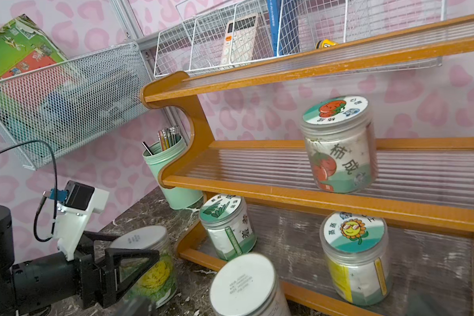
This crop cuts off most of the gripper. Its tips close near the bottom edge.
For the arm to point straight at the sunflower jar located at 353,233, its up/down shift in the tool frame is 13.8 cm down.
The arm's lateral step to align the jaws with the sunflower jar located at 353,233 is 9.5 cm to the right.
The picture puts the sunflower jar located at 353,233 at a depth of 33.2 cm.
